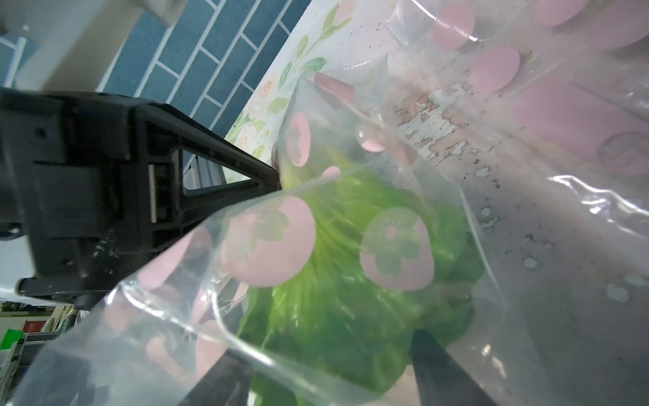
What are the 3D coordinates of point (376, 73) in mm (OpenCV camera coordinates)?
(50, -132, 236)

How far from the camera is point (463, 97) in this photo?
171mm

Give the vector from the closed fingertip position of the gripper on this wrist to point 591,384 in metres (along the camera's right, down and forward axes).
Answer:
(0.115, 0.020, 0.004)

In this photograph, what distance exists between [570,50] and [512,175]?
0.074 metres

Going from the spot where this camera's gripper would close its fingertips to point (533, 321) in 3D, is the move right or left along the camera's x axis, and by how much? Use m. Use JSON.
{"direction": "right", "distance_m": 0.104}

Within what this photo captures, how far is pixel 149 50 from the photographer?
37.5cm

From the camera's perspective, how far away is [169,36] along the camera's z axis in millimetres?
377

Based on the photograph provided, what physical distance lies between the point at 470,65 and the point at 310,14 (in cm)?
31.4

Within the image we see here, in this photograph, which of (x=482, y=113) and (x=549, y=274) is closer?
(x=549, y=274)

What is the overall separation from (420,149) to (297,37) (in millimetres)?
322

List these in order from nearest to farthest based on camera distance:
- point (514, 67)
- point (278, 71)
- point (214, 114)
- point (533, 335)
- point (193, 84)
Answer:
1. point (533, 335)
2. point (514, 67)
3. point (278, 71)
4. point (193, 84)
5. point (214, 114)

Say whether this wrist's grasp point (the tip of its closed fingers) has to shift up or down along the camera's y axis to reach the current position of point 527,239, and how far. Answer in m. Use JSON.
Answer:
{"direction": "up", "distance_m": 0.036}

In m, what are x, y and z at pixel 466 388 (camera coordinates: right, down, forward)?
(0.039, 0.047, 0.065)

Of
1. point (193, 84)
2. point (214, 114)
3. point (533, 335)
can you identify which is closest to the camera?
point (533, 335)

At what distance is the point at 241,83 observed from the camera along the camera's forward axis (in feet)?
1.523

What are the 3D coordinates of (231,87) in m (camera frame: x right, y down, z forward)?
(-0.195, -0.231, 0.460)

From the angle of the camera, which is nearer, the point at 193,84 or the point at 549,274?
the point at 549,274

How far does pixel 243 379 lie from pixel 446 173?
162 mm

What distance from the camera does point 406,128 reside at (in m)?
0.194

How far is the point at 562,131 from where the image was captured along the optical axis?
12.8 centimetres

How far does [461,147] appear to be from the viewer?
0.161 meters

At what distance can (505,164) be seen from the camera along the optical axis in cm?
14.2

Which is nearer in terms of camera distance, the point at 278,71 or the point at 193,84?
the point at 278,71

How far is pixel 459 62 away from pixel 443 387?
207mm

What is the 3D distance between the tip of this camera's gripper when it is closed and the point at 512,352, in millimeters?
98

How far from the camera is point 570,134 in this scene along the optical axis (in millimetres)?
126

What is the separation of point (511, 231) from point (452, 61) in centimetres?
13.6
